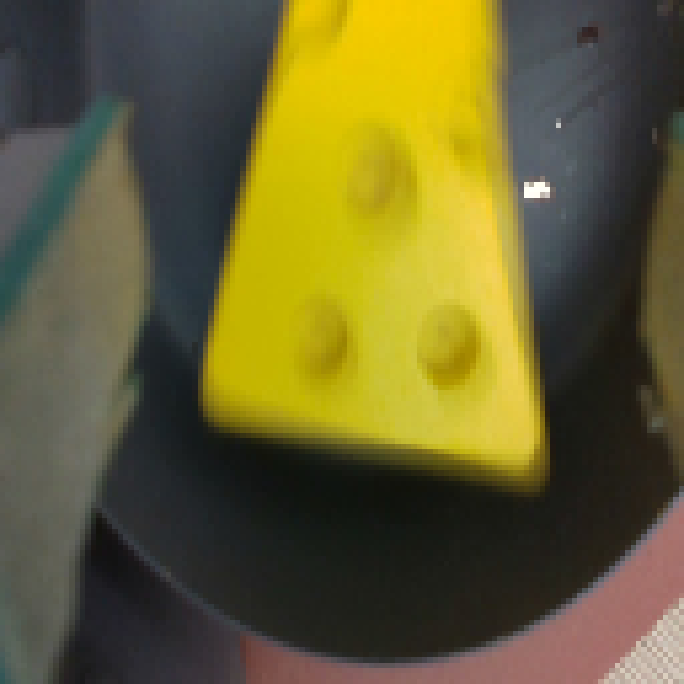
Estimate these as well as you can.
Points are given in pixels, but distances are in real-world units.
Prompt: How long would a straight line from point [659, 547] to point [675, 617] be?
Response: Just about 2.8 centimeters.

Prompt: what depth is point [659, 547] at
Response: I'd say 25.3 centimeters.

Prompt: From where this photo was taken, how far away is point [675, 617]?
Response: Its depth is about 26.3 centimeters.

Prompt: Depth estimate for point [665, 542], please.
Response: The depth is 25.2 centimeters.

